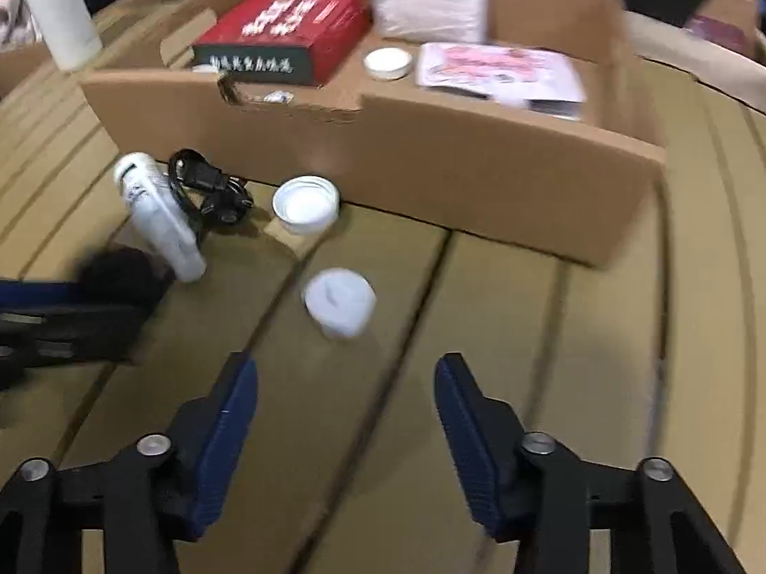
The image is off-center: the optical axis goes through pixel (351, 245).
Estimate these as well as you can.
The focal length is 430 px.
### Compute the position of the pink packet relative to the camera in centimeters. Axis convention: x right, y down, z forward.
[9.6, -11.2, 24.0]

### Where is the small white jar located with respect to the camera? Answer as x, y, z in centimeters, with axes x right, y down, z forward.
[-0.3, 2.0, 17.1]

